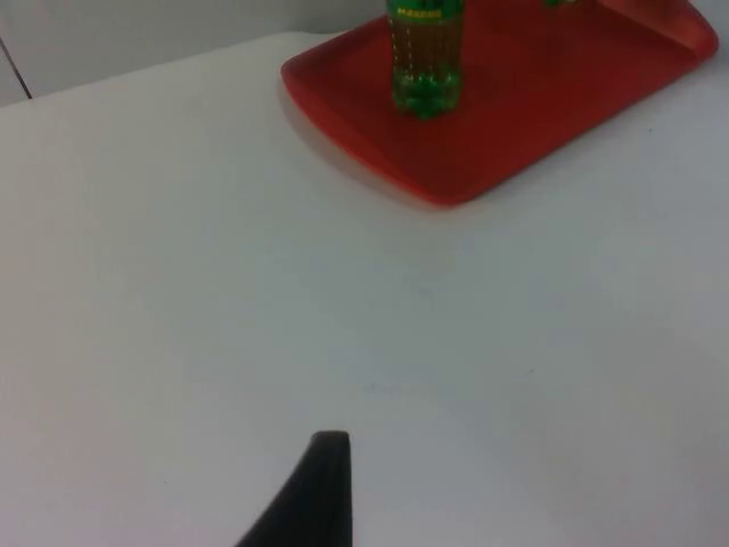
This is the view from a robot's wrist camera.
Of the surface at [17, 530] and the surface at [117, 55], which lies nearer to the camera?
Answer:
The surface at [17, 530].
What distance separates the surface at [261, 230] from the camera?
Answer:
About 0.558 m.
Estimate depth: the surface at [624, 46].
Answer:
About 0.686 m.
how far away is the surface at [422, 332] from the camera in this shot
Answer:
About 0.483 m.
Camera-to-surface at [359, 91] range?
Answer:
About 0.665 m.
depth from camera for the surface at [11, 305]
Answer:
About 0.524 m.
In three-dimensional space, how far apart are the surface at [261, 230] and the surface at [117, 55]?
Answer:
About 0.284 m.
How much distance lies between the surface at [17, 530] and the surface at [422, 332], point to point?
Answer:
About 0.275 m.
